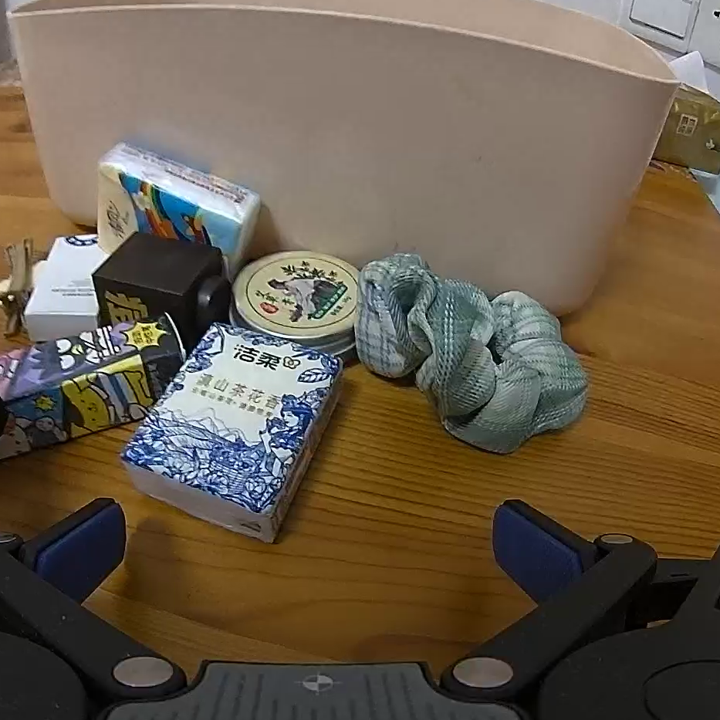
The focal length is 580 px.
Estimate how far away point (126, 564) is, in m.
0.156
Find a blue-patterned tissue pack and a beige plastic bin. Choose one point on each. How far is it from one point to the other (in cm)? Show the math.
Blue-patterned tissue pack: pixel (225, 447), depth ≈ 16.1 cm
Beige plastic bin: pixel (474, 130), depth ≈ 17.8 cm
Gap in the image plane ≈ 13.0 cm
Depth gap = 17.8 − 16.1 = 1.7 cm
Straight-line distance = √(gap in the image plane² + depth gap²) = √(13.0² + 1.7²) = 13.1 cm
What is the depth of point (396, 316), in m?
0.177
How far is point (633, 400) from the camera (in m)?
0.214
